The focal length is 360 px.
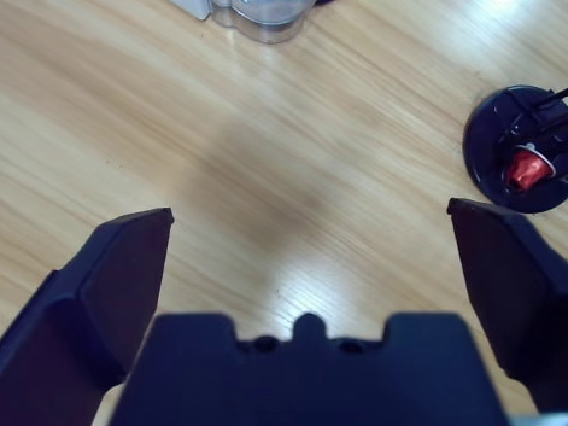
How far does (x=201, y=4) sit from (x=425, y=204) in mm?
233

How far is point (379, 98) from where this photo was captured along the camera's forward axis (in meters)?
0.301

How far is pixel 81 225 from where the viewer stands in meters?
0.279

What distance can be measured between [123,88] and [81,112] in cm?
3.6

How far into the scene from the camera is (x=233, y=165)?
28.9 centimetres

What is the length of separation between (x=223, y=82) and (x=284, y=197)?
0.104 meters

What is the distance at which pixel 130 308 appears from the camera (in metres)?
0.092

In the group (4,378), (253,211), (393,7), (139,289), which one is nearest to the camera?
(4,378)

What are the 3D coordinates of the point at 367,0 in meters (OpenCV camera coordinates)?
(0.071, -0.181, 0.309)

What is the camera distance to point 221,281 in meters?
0.280

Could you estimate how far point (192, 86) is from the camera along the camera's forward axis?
0.964ft

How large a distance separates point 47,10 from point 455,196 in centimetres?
35.9

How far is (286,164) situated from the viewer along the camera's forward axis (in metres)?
0.292

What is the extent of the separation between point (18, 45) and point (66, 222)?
14.3cm

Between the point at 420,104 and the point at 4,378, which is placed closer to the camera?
the point at 4,378

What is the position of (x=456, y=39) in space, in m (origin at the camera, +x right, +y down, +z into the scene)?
(0.151, -0.152, 0.310)

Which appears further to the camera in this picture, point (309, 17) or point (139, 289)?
point (309, 17)

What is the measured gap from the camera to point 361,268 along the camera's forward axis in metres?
0.287

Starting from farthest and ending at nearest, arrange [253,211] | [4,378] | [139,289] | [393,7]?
[393,7], [253,211], [139,289], [4,378]

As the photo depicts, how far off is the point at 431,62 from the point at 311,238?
0.184m

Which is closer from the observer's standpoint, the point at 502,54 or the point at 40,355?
the point at 40,355

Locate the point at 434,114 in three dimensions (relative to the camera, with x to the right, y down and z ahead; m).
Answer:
(0.129, -0.085, 0.303)

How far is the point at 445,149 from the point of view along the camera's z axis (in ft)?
0.985
